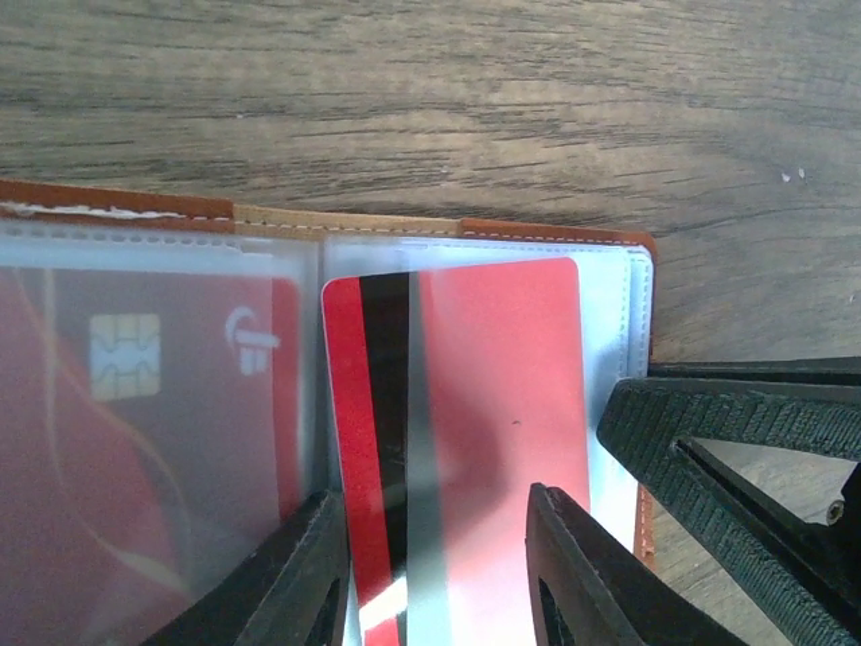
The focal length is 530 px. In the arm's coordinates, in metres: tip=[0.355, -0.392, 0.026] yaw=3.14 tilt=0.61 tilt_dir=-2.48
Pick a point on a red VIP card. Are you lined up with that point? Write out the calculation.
Red VIP card: pixel (455, 364)
Spot straight below the gripper: (430, 512)
Error right in the image ≈ 0.006 m
Error up in the image ≈ 0.028 m
Image right, in the arm's axes = (cos(yaw), sin(yaw)) = (cos(3.14), sin(3.14)) = (-1.000, 0.002)
Image up, in the arm's axes = (-sin(yaw), cos(yaw)) = (-0.002, -1.000)
Move = error right × image right + error up × image up = 0.006 × (-1.000, 0.002) + 0.028 × (-0.002, -1.000) = (-0.006, -0.028) m
Target = tip + move = (0.355, -0.392) + (-0.006, -0.028) = (0.349, -0.420) m
Length of the move = √((-0.006)² + (-0.028)²) = 0.029 m
Lined up (within 0.02 m)? 0.029 ≥ 0.02, so no
